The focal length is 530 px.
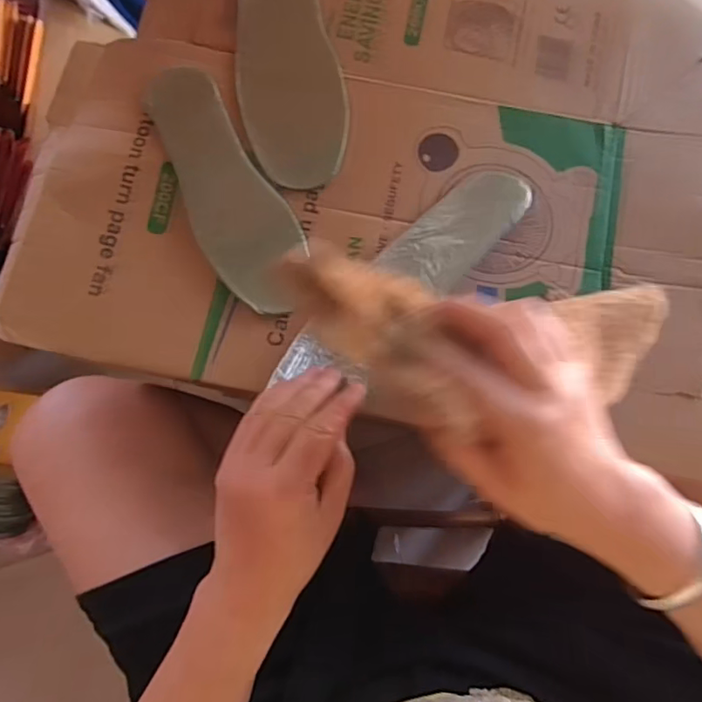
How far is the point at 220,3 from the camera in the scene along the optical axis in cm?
43.7

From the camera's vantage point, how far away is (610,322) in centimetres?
33.3

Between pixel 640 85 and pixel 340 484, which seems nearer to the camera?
pixel 340 484

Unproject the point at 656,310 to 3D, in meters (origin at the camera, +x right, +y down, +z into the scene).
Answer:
(0.200, -0.027, 0.348)

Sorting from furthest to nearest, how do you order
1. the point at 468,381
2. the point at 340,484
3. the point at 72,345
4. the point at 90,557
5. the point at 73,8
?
the point at 73,8, the point at 90,557, the point at 72,345, the point at 340,484, the point at 468,381

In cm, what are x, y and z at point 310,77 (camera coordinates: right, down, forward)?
(-3.4, -22.8, 42.7)

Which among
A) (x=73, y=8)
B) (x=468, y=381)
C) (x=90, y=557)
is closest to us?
(x=468, y=381)

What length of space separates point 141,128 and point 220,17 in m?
0.12

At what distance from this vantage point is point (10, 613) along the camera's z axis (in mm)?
906

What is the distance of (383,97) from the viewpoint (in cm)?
42.8

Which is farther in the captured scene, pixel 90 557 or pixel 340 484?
pixel 90 557

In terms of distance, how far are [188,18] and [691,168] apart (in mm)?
433

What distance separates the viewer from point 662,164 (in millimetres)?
415

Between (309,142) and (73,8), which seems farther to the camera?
(73,8)

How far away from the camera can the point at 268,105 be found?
1.385 feet

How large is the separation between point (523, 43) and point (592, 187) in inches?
5.47

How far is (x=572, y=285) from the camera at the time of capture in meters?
0.41

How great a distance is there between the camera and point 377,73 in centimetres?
43.1

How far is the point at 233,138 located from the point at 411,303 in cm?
23.9

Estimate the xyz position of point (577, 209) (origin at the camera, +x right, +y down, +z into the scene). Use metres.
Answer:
(0.181, -0.114, 0.418)

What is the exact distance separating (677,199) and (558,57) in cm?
15.5

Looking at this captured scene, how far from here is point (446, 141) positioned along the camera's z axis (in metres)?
0.42

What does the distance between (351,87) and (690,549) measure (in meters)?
0.39
